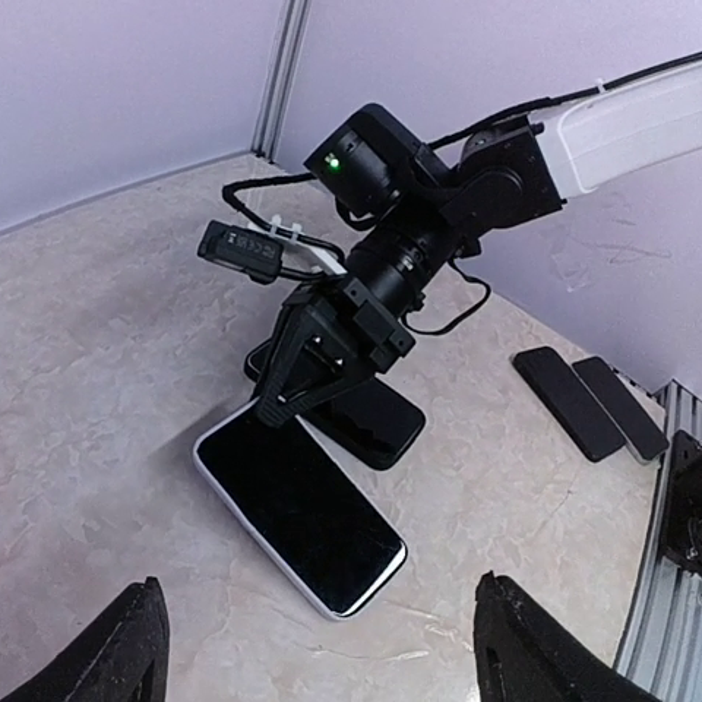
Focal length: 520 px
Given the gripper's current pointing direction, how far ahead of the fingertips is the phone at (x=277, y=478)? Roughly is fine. ~21 centimetres
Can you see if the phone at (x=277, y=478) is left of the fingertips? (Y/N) Y
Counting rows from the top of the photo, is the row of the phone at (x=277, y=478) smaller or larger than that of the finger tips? smaller
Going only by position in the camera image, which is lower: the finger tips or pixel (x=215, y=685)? pixel (x=215, y=685)
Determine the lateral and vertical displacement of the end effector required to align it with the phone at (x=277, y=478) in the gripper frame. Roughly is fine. left: 2 centimetres, down: 14 centimetres
